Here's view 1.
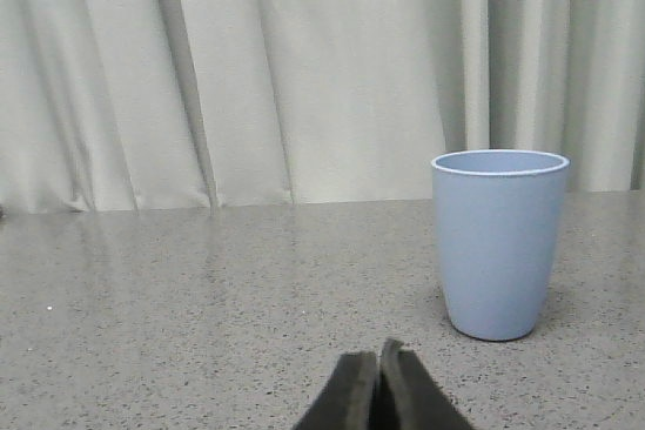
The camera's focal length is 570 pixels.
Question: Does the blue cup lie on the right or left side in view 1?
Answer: right

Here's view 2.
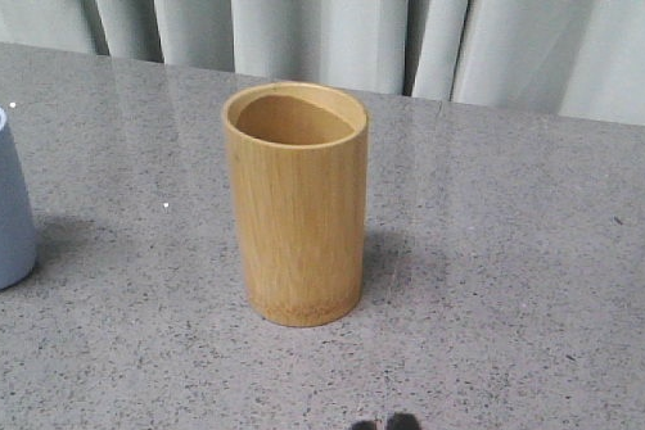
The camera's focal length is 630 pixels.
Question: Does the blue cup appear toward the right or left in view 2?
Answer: left

